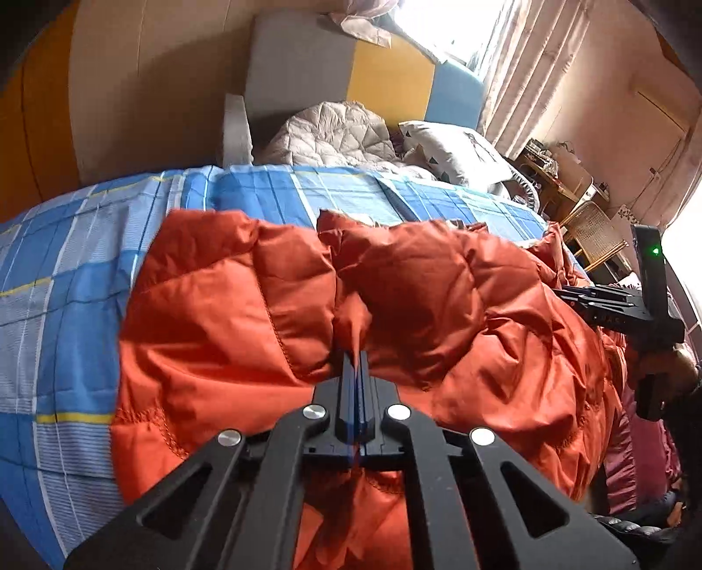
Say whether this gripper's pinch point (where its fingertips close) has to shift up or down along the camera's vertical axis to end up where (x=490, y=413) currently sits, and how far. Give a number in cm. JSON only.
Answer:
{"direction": "down", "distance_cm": 2.4}

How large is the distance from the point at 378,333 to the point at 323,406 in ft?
0.23

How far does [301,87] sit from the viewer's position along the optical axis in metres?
0.73

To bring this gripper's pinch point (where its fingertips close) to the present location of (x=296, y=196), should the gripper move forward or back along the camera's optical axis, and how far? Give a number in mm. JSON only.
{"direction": "forward", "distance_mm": 211}

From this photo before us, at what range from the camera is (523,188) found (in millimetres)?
987

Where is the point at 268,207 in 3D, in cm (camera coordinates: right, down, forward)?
(-10.1, -10.9, 31.4)

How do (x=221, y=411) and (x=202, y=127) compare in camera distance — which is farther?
(x=202, y=127)

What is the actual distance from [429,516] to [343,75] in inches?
43.12

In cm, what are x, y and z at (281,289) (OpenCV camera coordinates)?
(-3.4, -0.2, 13.4)

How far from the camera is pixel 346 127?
73.3 cm

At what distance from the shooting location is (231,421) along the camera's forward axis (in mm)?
100

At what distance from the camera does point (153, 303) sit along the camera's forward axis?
0.12m

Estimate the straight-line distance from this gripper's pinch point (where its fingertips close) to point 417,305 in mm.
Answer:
46

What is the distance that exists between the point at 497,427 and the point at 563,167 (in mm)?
2442

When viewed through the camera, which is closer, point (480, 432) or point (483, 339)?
point (480, 432)

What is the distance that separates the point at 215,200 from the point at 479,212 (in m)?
0.48

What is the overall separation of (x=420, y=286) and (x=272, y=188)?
28.2cm

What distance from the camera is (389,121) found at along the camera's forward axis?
3.063 ft

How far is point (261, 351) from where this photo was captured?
0.12 m

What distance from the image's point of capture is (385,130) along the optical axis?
32.67 inches

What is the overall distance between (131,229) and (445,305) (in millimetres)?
320

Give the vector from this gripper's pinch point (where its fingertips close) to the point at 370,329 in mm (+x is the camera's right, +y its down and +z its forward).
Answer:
(11, -17, 11)

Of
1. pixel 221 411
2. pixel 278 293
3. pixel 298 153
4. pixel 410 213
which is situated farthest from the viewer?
pixel 298 153

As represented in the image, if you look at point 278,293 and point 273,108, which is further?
point 273,108

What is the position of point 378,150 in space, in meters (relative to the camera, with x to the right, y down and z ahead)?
(0.097, -0.489, 0.823)

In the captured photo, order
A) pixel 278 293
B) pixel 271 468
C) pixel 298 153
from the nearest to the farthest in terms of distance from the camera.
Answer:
1. pixel 271 468
2. pixel 278 293
3. pixel 298 153

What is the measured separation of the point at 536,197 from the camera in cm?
96.5
